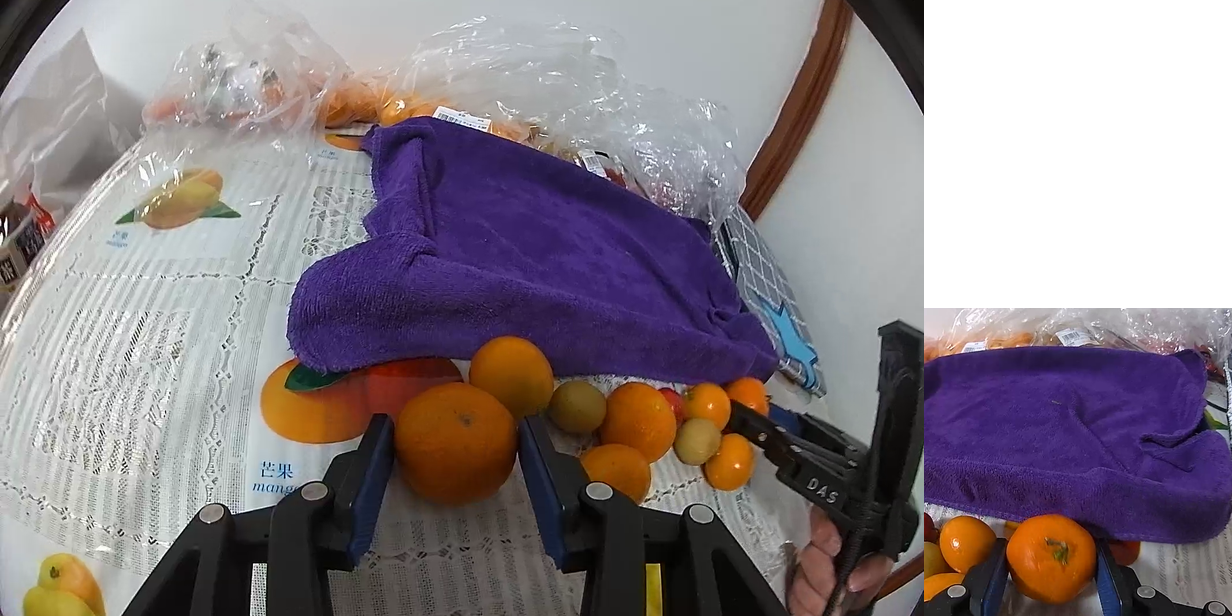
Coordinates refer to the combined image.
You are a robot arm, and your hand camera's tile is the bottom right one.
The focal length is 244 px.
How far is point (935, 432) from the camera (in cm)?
21.7
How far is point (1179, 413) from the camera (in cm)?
18.2
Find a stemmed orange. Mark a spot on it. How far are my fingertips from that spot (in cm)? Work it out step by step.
Where the fingertips would meet: at (1053, 550), depth: about 12.9 cm
Stemmed orange: at (1051, 558), depth: about 9.7 cm
Ahead = object depth - fingertip depth = 9.7 - 12.9 = -3.2 cm
Right of the fingertips: about -0.1 cm
Down from the fingertips: about -0.6 cm
Distance = sqrt(ahead^2 + right^2 + down^2) = sqrt((-3.2)^2 + (-0.1)^2 + (-0.6)^2) = 3.3 cm
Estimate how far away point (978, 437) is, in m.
0.205
